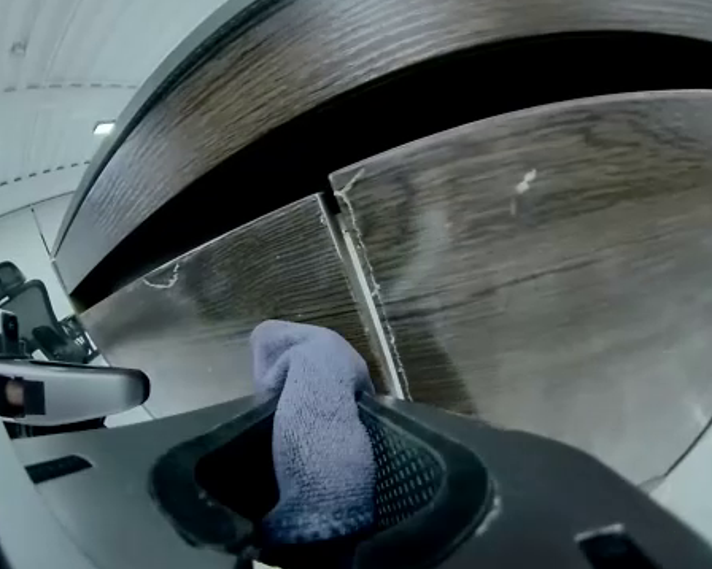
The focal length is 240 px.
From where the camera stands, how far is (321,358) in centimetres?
9.6

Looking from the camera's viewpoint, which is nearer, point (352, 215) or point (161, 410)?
point (352, 215)

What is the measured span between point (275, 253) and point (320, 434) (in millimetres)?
79

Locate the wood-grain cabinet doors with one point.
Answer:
[558,267]

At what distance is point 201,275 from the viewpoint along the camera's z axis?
123mm

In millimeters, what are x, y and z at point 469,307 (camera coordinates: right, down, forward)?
(51, 10, 105)

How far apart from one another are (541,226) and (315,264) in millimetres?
96

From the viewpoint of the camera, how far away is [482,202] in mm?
85

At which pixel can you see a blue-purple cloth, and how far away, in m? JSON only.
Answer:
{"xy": [310, 441], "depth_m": 0.071}

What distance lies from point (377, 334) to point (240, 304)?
77 mm

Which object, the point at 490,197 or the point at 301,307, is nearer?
the point at 490,197

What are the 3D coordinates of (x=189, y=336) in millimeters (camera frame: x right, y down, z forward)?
(-120, 39, 149)

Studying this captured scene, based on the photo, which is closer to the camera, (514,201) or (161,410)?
(514,201)

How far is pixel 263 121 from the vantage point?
0.079 m

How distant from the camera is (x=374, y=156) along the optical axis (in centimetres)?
8.5

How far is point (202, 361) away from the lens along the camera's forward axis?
159mm

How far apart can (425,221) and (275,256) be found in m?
0.069

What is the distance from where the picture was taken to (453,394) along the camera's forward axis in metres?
0.129

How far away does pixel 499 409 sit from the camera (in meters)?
0.128
